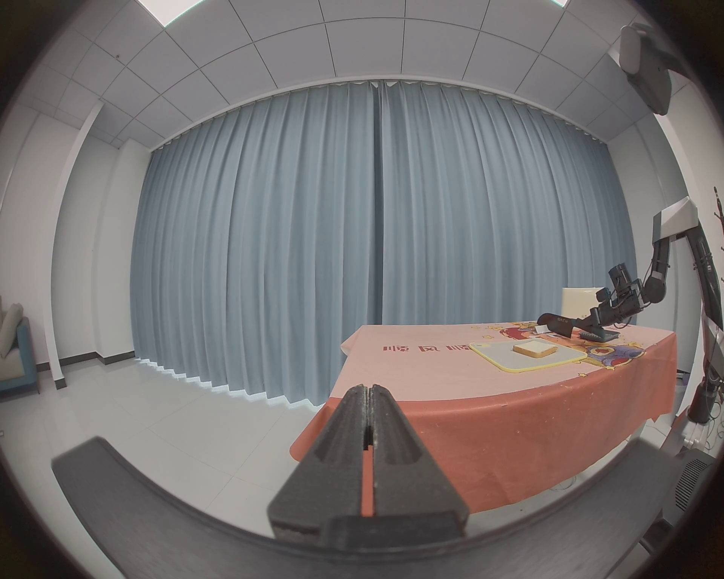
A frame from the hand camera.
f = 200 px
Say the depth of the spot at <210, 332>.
1.40 m
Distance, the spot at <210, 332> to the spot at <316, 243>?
1.21 m
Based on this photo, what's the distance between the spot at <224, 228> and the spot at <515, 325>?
2.03 m
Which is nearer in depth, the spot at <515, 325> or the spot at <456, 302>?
the spot at <515, 325>
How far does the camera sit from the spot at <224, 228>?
1.38 m
